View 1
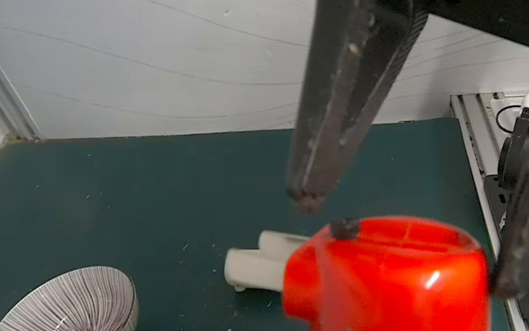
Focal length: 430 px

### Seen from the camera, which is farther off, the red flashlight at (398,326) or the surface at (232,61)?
The surface at (232,61)

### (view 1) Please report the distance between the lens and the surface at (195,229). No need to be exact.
Approx. 56 cm

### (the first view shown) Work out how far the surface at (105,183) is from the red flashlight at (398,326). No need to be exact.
Approx. 66 cm

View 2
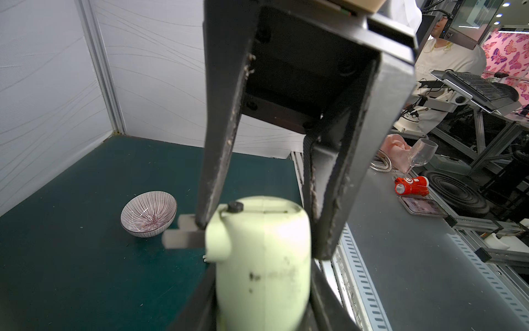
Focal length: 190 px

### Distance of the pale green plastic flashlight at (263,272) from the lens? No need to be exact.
Approx. 6 cm

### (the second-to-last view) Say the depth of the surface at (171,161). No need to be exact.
Approx. 69 cm

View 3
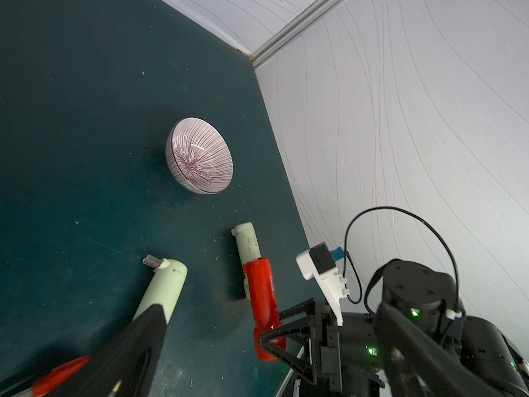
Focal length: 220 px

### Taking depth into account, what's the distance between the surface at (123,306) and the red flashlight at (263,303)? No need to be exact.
Approx. 17 cm

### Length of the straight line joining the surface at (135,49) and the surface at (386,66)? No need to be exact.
Approx. 55 cm

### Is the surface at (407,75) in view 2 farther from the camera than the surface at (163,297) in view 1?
Nope

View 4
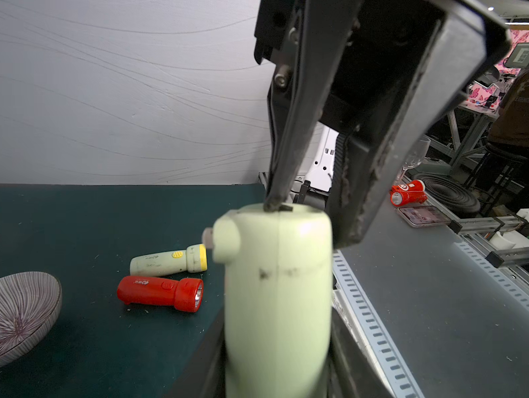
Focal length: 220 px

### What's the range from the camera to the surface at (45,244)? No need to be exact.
Approx. 44 cm

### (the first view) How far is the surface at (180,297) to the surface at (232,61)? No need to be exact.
Approx. 37 cm

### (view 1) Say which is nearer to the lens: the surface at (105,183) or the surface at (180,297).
The surface at (180,297)

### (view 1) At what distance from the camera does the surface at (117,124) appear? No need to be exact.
Approx. 85 cm

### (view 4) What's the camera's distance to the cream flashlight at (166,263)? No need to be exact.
Approx. 39 cm

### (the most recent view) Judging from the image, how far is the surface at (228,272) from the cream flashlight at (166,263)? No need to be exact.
Approx. 36 cm

